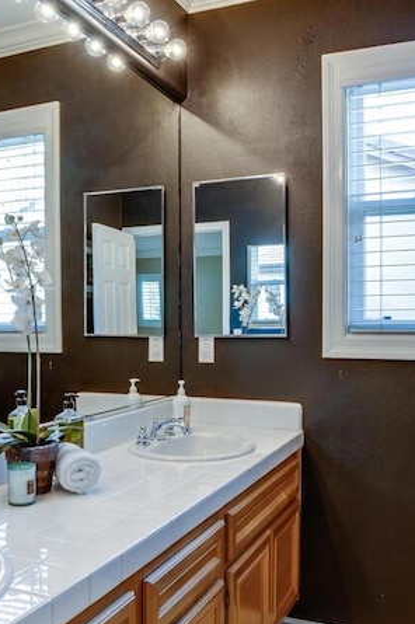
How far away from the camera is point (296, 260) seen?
2.47 m

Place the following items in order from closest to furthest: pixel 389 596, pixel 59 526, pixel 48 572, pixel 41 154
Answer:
pixel 48 572 < pixel 59 526 < pixel 41 154 < pixel 389 596

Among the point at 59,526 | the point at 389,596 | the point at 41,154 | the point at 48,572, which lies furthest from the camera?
the point at 389,596

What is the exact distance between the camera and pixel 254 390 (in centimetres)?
252

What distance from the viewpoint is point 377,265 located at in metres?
2.35

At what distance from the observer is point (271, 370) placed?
2496mm

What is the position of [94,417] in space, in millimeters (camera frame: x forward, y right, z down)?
(2157, -404, 381)

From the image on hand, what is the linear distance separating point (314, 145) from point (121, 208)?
0.81 meters

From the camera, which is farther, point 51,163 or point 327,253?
point 327,253

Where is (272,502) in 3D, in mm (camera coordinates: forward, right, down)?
(2037, 222, 652)

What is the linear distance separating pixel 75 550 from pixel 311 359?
1.46m

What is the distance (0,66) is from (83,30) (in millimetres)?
413

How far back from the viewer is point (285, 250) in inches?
97.6

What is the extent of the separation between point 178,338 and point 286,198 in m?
0.74

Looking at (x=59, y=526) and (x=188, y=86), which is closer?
(x=59, y=526)

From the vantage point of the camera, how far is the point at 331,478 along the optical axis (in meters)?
2.39

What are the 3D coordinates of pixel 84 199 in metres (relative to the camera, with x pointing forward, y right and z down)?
(2.14, -0.43, -0.39)

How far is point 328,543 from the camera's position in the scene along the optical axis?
2397 mm

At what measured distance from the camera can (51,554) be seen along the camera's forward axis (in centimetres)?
114

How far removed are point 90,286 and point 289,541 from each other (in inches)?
47.0

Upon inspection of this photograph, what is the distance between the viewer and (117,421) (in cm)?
224

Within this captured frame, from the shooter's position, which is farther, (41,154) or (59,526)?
(41,154)

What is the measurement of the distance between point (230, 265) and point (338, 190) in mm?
530
